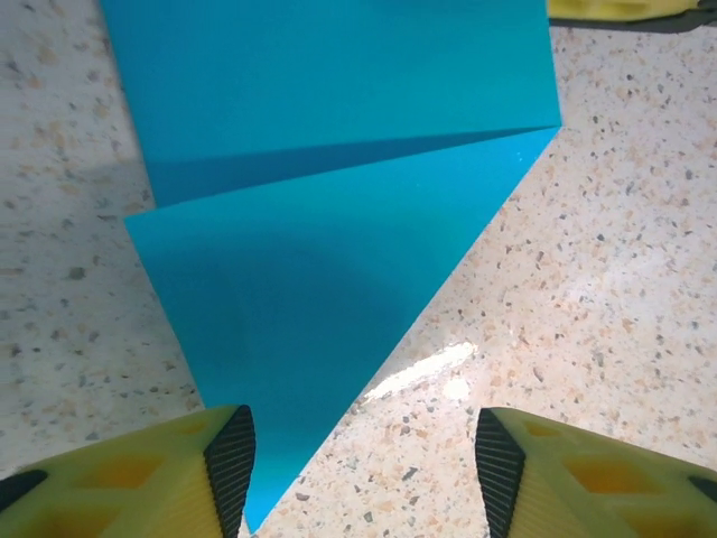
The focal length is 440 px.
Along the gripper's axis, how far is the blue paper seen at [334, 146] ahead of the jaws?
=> 4.1 cm
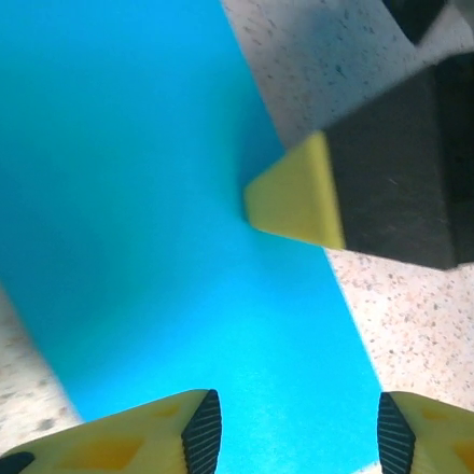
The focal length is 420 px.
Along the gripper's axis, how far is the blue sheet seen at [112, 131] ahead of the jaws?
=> 6.8 cm
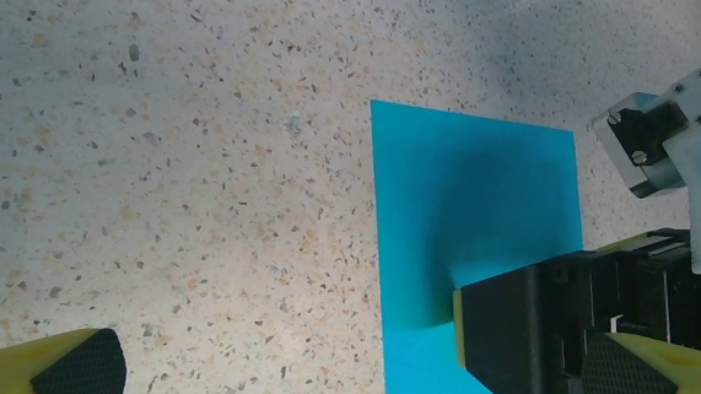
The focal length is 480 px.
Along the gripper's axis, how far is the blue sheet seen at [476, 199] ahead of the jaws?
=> 16.2 cm
